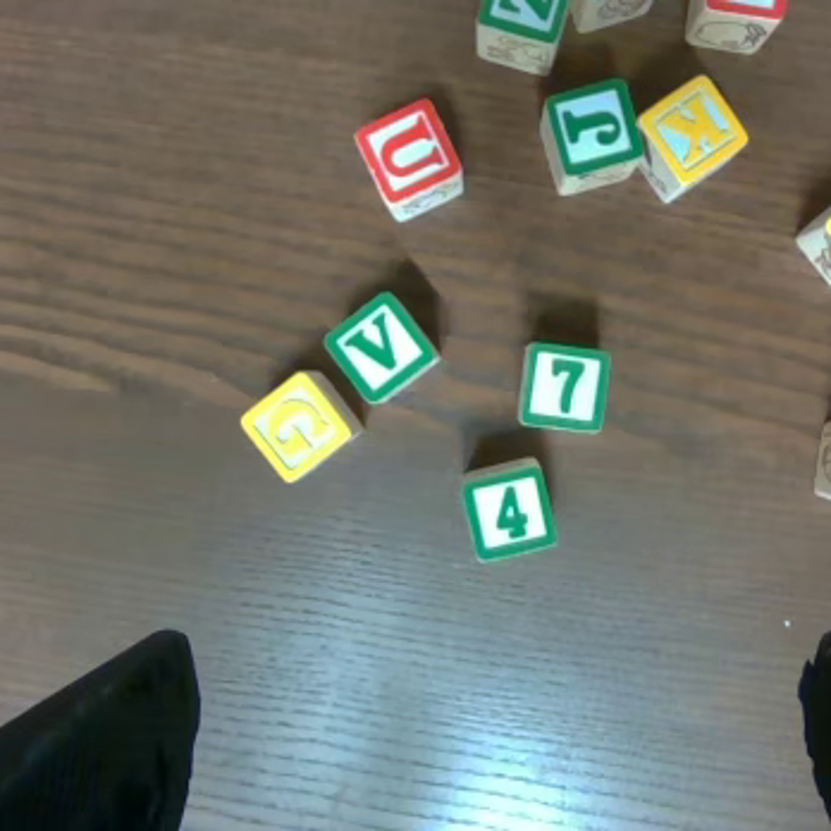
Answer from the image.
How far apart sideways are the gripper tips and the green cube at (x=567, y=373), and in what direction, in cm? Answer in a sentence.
To line the gripper up with the green cube at (x=567, y=373), it needs to move 2.6 cm to the right.
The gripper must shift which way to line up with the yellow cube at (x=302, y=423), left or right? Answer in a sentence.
Measured against the claw, the yellow cube at (x=302, y=423) lies left.
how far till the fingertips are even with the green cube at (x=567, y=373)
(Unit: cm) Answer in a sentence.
The approach-axis offset between the TCP and the green cube at (x=567, y=373) is 18.6 cm.
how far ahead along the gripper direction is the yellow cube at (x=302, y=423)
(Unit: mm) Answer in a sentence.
In the gripper's forward direction, the gap from the tips to the yellow cube at (x=302, y=423) measures 177 mm.
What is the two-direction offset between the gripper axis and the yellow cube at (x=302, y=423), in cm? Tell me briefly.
Go 6.9 cm to the left and 5.8 cm down.
